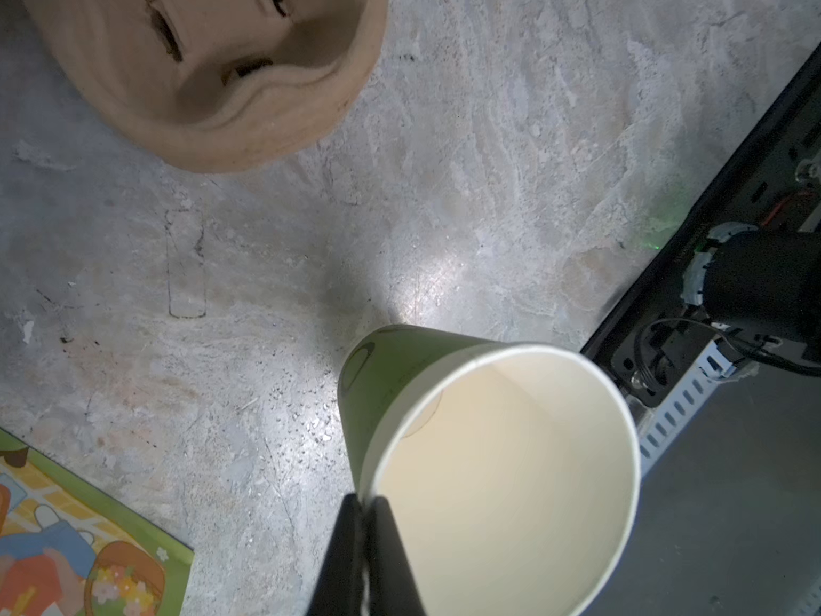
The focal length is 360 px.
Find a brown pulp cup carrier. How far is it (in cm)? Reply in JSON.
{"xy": [222, 69], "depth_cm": 14.4}
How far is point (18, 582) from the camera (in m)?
0.142
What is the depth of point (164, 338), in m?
0.197
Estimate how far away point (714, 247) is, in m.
0.246
